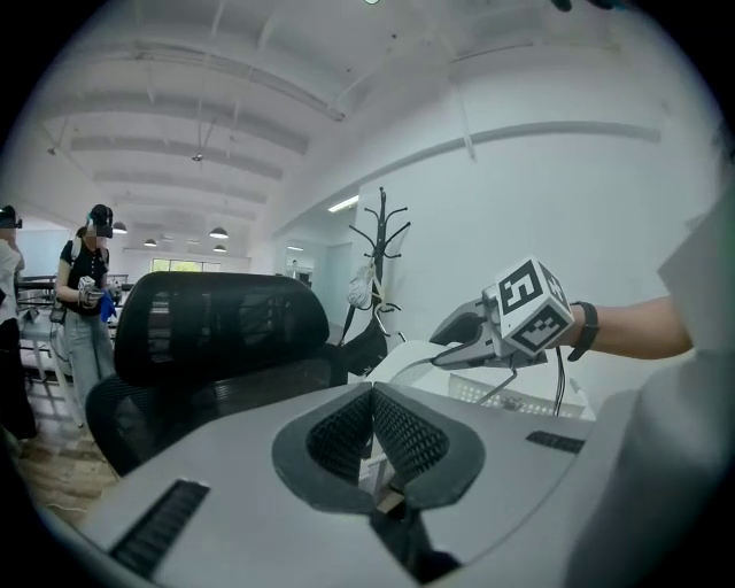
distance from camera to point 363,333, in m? 0.87 m
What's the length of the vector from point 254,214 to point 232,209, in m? 0.65 m
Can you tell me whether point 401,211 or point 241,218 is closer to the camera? point 401,211
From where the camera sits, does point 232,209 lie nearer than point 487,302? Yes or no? no
